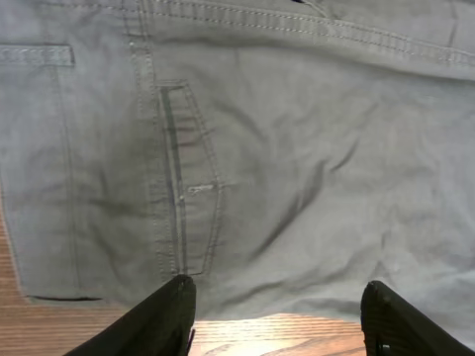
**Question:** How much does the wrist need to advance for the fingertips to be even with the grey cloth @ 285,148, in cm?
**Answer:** 16.2

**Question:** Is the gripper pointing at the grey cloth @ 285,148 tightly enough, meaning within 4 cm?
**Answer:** Yes

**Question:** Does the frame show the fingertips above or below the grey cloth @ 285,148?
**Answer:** Below

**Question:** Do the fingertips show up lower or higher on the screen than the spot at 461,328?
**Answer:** Higher

